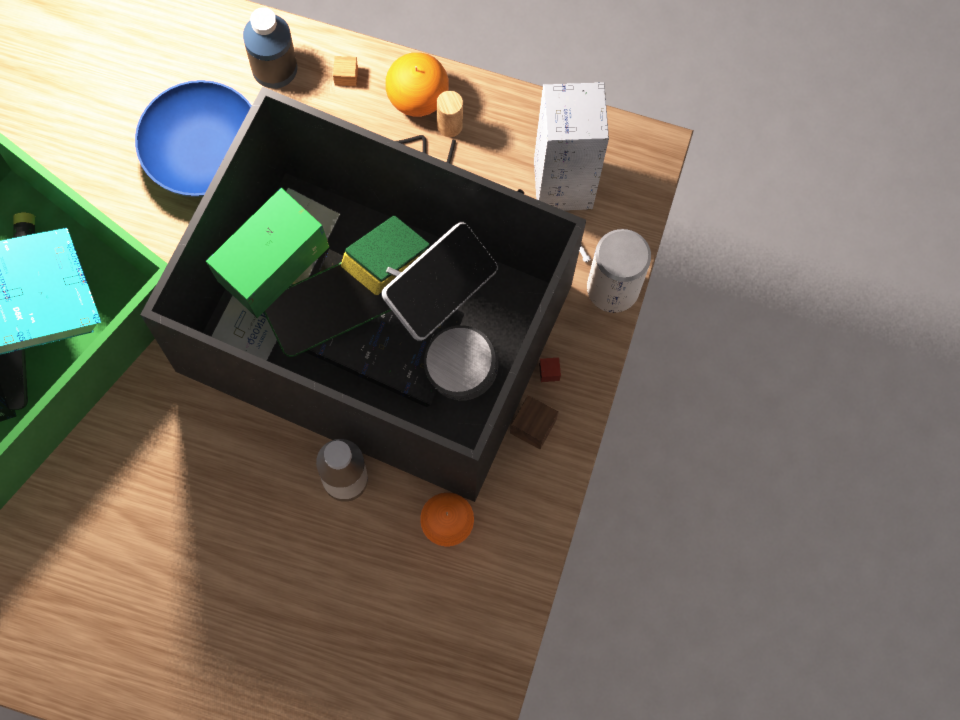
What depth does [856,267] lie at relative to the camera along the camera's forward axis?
2762mm

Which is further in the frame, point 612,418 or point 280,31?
point 612,418

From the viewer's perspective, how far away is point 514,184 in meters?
1.93

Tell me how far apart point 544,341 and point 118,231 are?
1.710 ft

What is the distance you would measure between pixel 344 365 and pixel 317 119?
0.29m

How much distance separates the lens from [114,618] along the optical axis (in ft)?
5.80

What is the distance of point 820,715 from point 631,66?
1.23m

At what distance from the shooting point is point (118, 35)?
198.5cm

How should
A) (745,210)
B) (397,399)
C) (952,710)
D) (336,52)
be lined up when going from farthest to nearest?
(745,210) → (952,710) → (336,52) → (397,399)

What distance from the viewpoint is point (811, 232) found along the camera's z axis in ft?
9.12

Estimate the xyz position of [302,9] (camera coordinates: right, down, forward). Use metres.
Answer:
(-0.339, -0.669, 2.893)

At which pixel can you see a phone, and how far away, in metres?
(321, 310), 1.756 metres

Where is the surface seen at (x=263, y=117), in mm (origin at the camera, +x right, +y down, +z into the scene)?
(-250, -279, 1748)

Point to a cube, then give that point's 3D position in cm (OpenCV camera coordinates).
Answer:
(534, 422), at (6.5, 7.4, 180.1)

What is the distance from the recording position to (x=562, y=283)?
5.672 feet

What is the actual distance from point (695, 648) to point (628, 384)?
1.552 ft

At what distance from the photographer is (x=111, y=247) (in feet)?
6.19

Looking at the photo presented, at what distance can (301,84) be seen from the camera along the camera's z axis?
196.9 centimetres

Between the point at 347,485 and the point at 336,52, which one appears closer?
the point at 347,485
